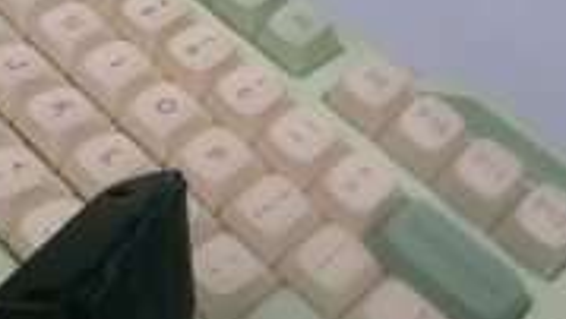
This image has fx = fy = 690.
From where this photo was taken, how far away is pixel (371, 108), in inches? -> Close to 7.0 in.
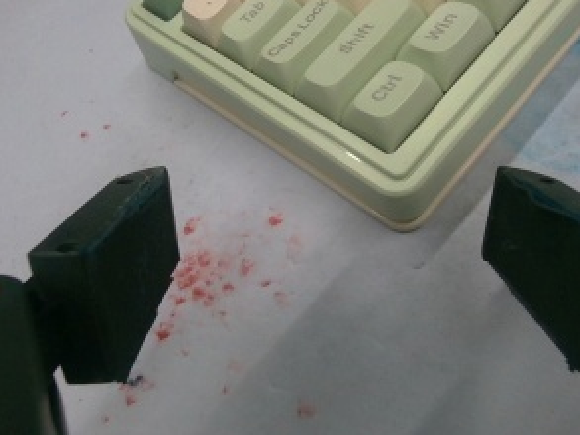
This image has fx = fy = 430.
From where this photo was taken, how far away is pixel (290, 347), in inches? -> Close to 4.8 in.
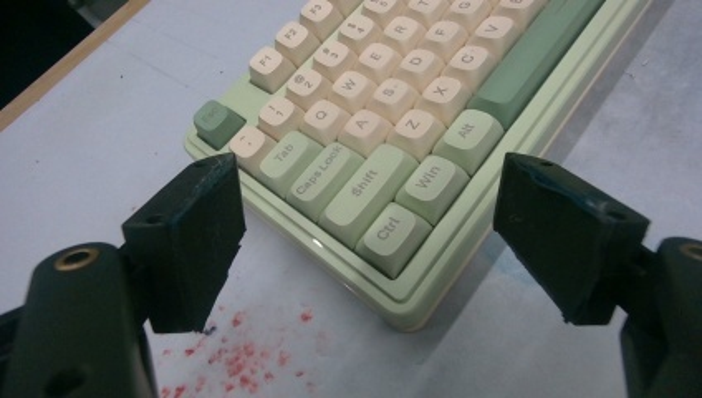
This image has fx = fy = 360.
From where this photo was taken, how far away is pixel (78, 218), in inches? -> Close to 8.7 in.
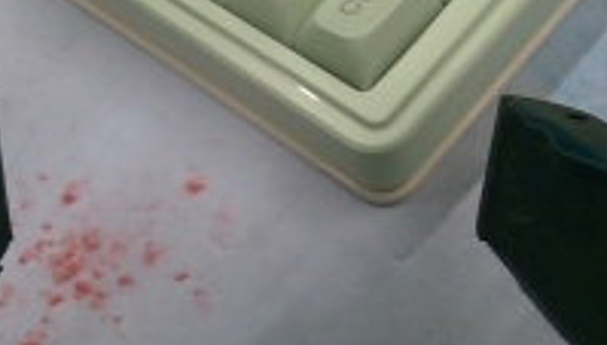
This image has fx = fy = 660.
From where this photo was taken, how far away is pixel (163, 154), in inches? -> Close to 6.0 in.
